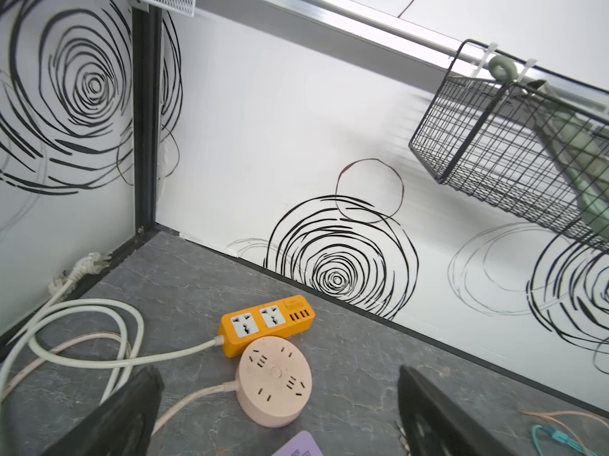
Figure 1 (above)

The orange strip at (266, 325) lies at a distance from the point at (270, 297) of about nine centimetres.
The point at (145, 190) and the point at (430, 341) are sixty-six centimetres apart.
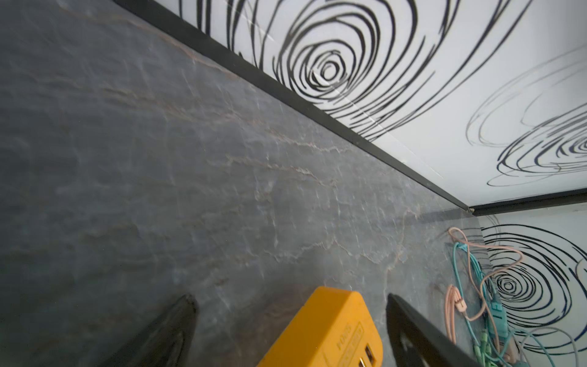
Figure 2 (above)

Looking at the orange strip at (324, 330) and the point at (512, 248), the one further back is the point at (512, 248).
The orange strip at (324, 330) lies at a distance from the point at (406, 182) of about twenty-seven centimetres.
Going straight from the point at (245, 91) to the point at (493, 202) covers eighty-four centimetres.
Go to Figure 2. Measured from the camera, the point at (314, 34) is eighteen centimetres away.
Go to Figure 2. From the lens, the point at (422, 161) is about thirty-nine centimetres away.
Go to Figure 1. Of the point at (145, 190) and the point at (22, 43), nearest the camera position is the point at (22, 43).
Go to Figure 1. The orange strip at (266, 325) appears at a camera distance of thirty-nine centimetres.
